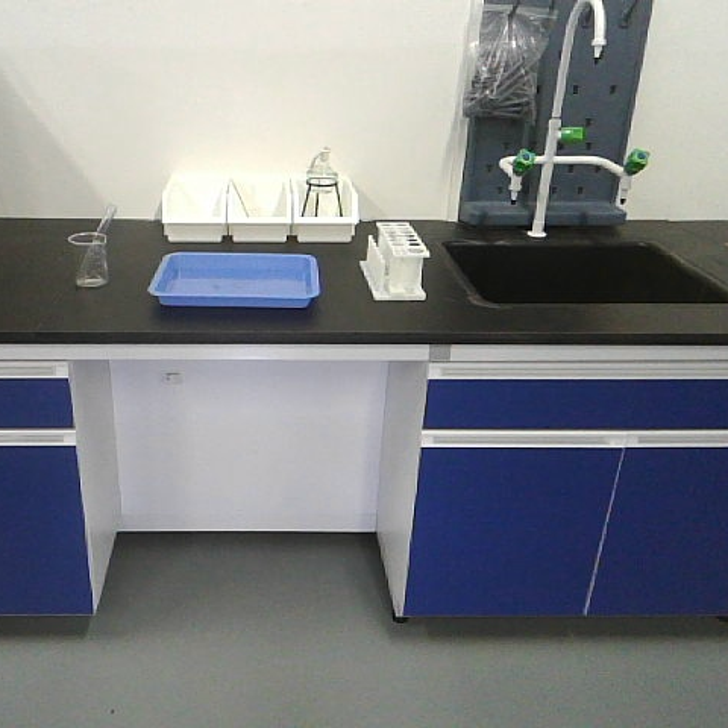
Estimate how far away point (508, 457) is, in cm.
146.0
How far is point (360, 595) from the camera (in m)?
1.830
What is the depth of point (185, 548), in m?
1.978
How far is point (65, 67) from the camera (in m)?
1.865
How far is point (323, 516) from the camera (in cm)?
192.5
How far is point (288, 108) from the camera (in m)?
1.871
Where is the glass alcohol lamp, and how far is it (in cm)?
(322, 178), 188.8 cm
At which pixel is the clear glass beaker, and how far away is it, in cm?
(90, 246), 149.0 cm
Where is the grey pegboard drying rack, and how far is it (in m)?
(501, 184), 1.888 m
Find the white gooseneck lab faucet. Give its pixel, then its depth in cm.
(639, 160), 186.9 cm
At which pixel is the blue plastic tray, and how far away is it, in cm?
(246, 275), 160.0 cm
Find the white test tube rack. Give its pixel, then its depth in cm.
(393, 267), 146.1 cm
